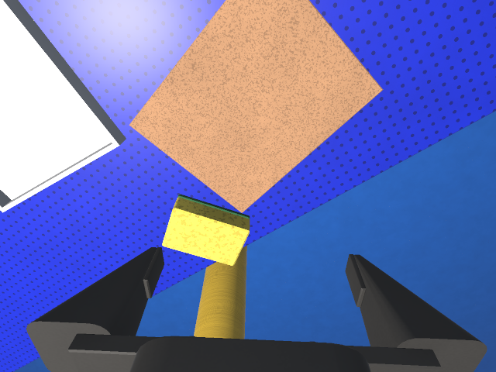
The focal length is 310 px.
1. How much further along its pointing direction must the tool tip go to reach the level of the surface at <25, 188>? (Unit: meters) Round it.
0.19 m.
2. What is the projected distance from the fingertips to the sponge @ <206, 230> along the approach direction? (Unit: meters) Round it.
0.17 m.
3. Required end-effector translation to the surface at <365, 99>? (Unit: meters) Round it.
0.09 m right, 0.03 m up and 0.17 m forward.
4. To center the gripper on the sponge @ <206, 230>, go left or right?
Left.
5. how far ahead of the gripper tips is the box @ <255, 96> along its axis
(Unit: meters) Round it.
0.17 m.
6. I want to point straight at the box @ <255, 96>. In my camera view, up or down?
Up.
